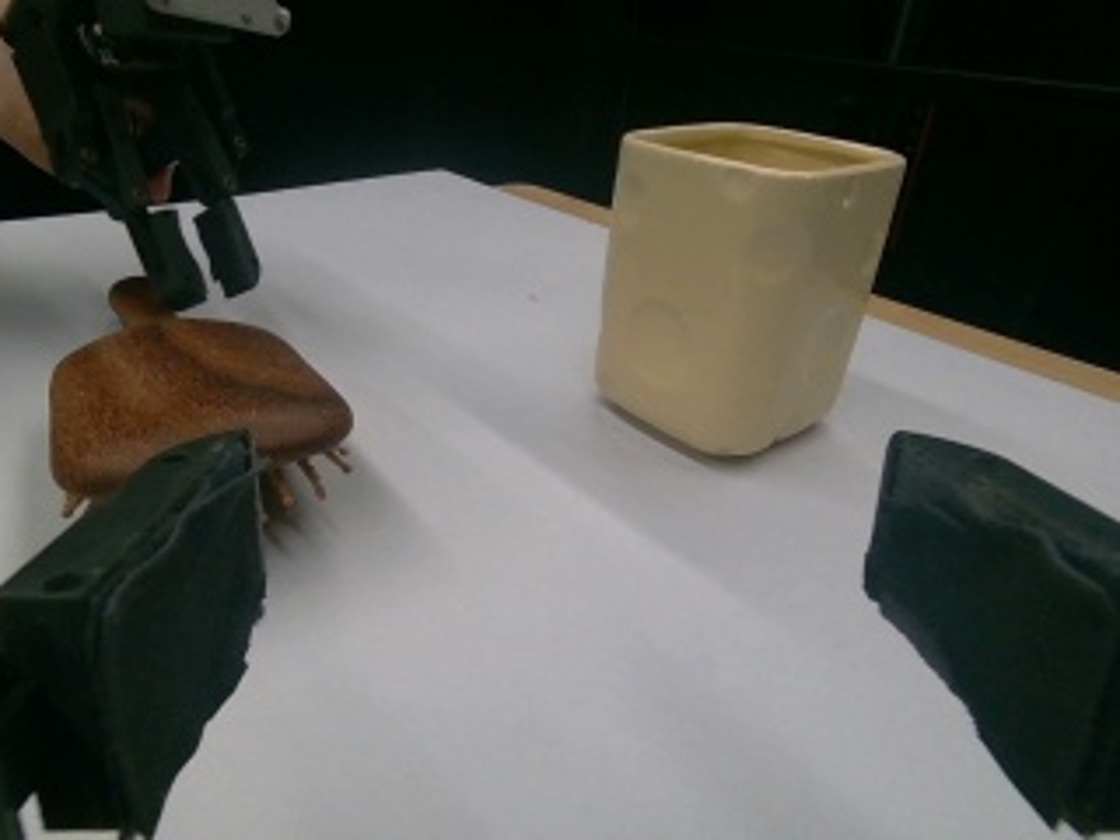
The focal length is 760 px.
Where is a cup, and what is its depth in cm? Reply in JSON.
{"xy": [754, 204], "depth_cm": 23.9}
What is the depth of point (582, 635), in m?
0.213
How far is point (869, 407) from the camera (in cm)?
34.0
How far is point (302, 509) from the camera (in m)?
0.259
